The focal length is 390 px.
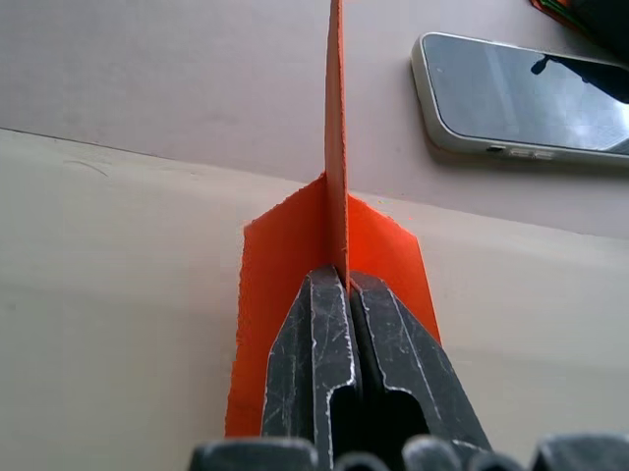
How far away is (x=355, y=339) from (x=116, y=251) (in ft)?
0.308

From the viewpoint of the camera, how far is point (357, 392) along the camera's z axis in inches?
2.27

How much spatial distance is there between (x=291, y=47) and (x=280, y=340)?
15.7 cm

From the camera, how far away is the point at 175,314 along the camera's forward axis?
11.9 centimetres

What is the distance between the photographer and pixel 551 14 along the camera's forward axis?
0.825 ft

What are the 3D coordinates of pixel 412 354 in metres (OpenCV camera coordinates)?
(0.016, 0.020, 0.063)

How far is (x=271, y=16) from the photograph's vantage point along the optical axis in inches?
7.46

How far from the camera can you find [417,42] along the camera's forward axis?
195 millimetres

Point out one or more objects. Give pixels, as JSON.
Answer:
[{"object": "paper airplane", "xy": [334, 245]}]

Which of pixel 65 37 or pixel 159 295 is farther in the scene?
pixel 65 37

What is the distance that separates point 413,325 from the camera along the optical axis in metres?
0.070

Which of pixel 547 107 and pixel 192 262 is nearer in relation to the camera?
pixel 192 262

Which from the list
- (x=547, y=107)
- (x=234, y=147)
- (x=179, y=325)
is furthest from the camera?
(x=547, y=107)

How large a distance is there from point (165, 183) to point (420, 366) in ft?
0.369

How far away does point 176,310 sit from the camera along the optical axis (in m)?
0.120

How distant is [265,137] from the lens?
0.516 feet

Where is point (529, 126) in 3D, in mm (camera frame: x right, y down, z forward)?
(103, -51, 184)

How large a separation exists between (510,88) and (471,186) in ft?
0.206
